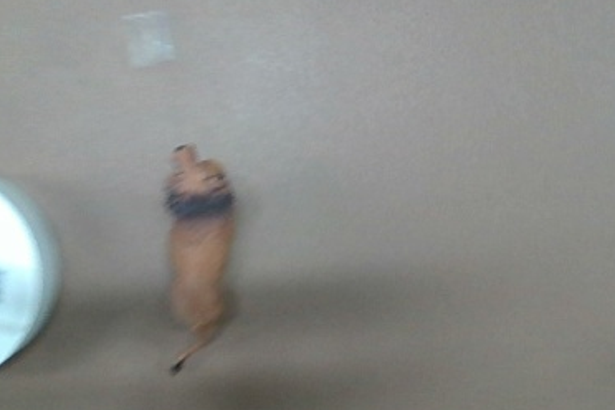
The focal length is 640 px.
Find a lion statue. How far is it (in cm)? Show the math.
Pixel: (199, 252)
Opposite edges: (170, 259), (229, 256)
Span in the image = √((229 − 170)² + (259 − 256)²) = 59 px
Actual span ≈ 3.0 cm
Distance = focal length × actual span ÷ span in the image = 640 × 3.0 ÷ 59 = 32.5 cm
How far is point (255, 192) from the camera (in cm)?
36.9
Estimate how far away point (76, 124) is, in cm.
36.4
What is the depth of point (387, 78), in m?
0.369
